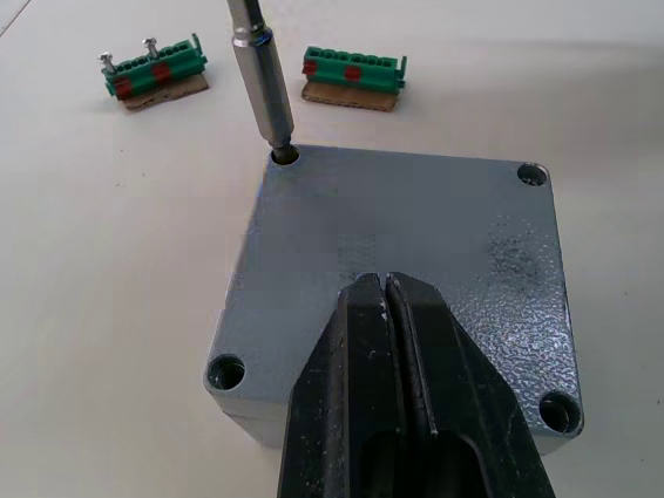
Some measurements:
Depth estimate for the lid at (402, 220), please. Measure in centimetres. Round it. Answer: 11
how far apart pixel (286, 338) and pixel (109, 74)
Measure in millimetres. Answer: 168
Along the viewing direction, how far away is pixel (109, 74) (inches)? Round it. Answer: 8
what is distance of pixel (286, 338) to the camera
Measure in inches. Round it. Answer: 4
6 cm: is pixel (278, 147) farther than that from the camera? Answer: yes
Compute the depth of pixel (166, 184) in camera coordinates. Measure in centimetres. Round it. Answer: 18
